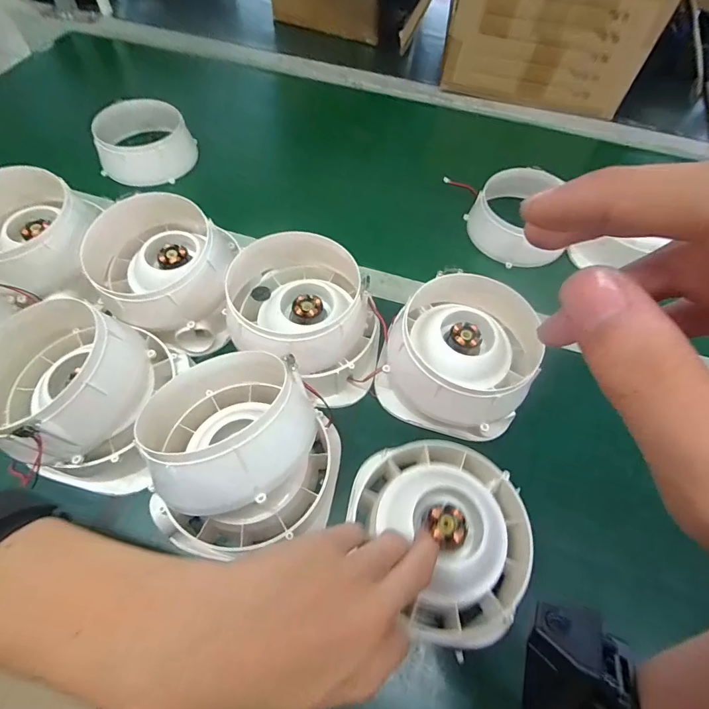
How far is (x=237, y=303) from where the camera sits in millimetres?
396

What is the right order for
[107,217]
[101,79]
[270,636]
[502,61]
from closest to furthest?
[270,636]
[107,217]
[502,61]
[101,79]

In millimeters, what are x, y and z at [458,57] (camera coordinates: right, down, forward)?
(162, -463, 651)

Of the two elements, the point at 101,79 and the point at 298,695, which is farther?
the point at 101,79

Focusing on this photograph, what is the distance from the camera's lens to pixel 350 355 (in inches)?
14.86

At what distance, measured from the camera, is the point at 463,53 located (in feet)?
2.11

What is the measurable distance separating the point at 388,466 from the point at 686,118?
3.033 ft

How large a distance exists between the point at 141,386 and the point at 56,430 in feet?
0.21

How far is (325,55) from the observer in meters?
0.81

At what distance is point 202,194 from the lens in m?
1.07

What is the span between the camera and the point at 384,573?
0.22 meters

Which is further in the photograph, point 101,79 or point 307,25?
point 101,79

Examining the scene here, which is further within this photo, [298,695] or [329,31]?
[329,31]

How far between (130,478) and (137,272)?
193mm

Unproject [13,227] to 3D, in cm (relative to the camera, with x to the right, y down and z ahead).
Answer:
(-33.5, -12.5, 41.0)

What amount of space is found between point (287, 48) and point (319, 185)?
1.115ft

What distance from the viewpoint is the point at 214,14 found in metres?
0.93

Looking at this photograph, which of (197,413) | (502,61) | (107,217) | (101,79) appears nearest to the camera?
(197,413)

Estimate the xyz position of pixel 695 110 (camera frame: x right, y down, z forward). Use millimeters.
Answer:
(634, -454, 776)

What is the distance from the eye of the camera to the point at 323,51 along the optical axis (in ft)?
2.65

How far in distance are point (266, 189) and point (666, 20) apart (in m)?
0.88

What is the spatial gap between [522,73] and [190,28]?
0.77 metres

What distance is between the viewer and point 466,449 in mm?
336
